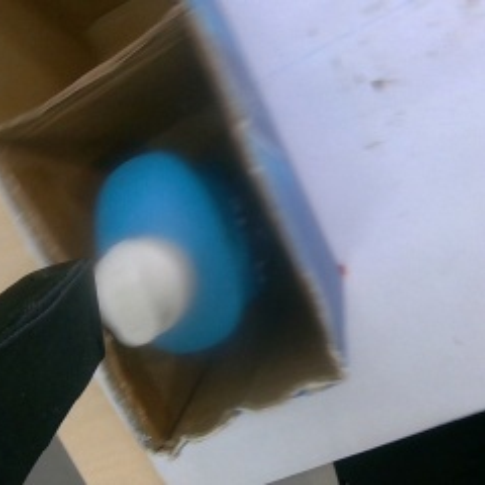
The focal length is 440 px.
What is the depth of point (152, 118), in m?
0.278
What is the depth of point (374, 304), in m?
0.337
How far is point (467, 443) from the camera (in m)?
0.354
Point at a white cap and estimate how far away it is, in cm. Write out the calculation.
Position in the image: (144, 292)
Opposite edges: (107, 252), (177, 322)
Apparent size = sqrt((177 - 107)^2 + (322 - 252)^2) = 99 px
Actual size ≈ 3.4 cm
Distance = focal length * actual size / apparent size = 440 * 3.4 / 99 = 15.1 cm
